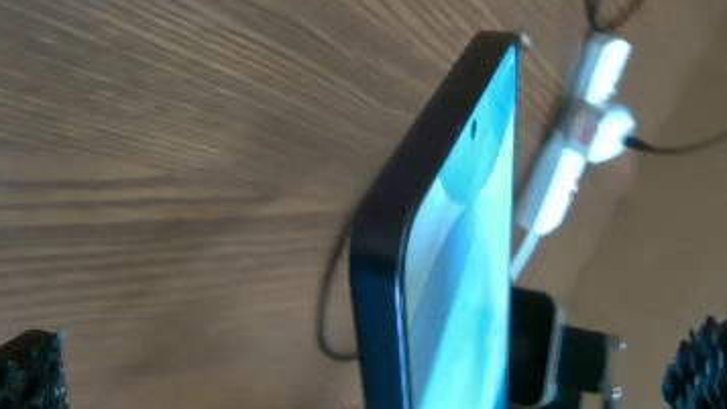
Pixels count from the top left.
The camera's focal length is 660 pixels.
Question: You're trying to reach the phone at (434, 216). Move left or right?
Answer: right

Question: How far in the gripper's pointing direction does the phone at (434, 216) lie beyond the fingertips? In millimeters, please.
Answer: 11

